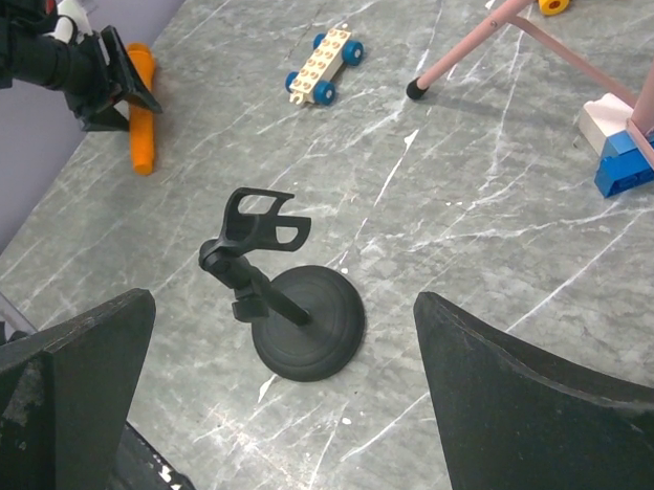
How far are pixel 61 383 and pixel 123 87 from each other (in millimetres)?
553

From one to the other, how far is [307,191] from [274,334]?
168mm

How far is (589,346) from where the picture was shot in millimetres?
369

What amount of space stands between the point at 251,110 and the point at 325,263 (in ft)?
0.834

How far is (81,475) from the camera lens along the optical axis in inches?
3.87

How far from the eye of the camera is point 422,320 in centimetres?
14.1

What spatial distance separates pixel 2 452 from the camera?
0.235 feet

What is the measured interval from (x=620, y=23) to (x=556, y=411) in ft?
1.763

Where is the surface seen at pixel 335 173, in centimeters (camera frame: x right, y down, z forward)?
(0.9, -8.1, 51.3)

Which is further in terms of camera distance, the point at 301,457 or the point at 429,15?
the point at 429,15

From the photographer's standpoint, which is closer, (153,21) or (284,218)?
(284,218)

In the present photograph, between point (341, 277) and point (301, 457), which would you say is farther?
point (341, 277)

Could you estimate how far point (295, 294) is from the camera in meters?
0.455

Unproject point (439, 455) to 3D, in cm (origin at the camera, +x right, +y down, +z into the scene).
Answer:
(9.0, 17.0, 37.2)

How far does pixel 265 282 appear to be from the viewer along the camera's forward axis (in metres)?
0.344

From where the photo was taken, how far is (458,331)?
0.361 ft

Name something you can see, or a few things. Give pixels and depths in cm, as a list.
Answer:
- stand (307,323): 43.7 cm

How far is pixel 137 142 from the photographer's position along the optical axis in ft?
1.990
